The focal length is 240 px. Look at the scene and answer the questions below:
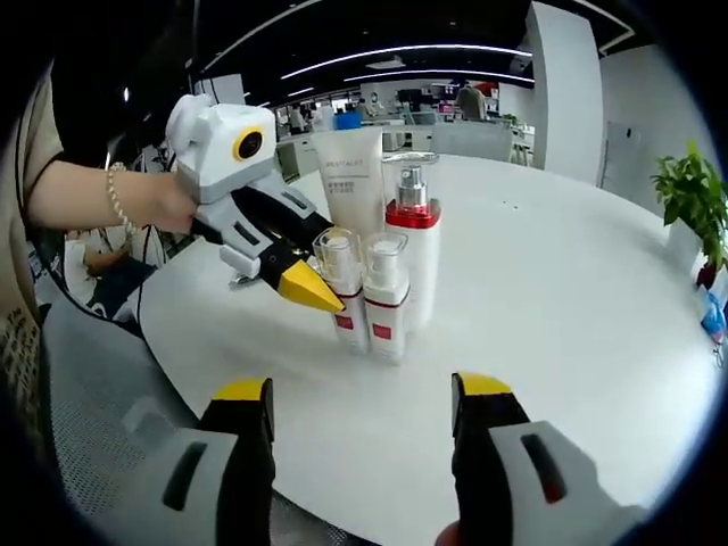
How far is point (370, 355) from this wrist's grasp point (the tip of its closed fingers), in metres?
0.095

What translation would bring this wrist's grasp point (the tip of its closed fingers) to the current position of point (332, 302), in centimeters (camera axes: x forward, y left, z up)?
(3.6, 3.2, 3.4)

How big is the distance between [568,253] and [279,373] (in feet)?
1.523

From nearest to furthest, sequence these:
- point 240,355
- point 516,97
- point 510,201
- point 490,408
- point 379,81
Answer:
point 490,408
point 240,355
point 510,201
point 516,97
point 379,81

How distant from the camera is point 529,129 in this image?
121.19 inches

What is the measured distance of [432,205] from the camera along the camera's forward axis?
165 millimetres

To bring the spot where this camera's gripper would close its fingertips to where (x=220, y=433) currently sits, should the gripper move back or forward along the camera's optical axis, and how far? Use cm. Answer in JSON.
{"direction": "back", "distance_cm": 7.2}

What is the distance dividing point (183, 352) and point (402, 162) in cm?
32.4

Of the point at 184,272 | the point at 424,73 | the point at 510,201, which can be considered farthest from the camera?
the point at 424,73

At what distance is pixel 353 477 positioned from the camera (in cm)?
12.7

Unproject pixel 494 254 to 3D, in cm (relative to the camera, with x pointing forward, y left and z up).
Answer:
(32.2, -19.9, 2.6)

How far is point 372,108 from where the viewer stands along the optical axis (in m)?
4.341

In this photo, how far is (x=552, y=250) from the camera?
0.309 m

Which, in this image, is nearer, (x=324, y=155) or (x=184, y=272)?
(x=324, y=155)

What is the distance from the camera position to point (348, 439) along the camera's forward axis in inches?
6.06

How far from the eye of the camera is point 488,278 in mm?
281

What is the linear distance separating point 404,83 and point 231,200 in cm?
556.2

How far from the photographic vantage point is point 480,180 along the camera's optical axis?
609 mm

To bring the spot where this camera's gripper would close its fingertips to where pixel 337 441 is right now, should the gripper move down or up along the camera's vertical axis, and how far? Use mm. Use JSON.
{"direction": "down", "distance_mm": 78}

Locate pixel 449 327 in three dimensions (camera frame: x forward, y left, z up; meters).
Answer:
(0.232, -0.091, -0.057)

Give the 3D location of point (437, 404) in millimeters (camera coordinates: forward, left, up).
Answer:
(169, -62, -109)

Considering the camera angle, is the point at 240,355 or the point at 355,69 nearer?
the point at 240,355

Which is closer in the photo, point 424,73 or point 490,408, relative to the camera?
point 490,408

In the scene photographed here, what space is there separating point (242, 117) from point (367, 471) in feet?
0.866

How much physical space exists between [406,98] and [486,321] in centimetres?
524.2

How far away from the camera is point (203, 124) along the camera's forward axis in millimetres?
110

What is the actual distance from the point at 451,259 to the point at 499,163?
0.786m
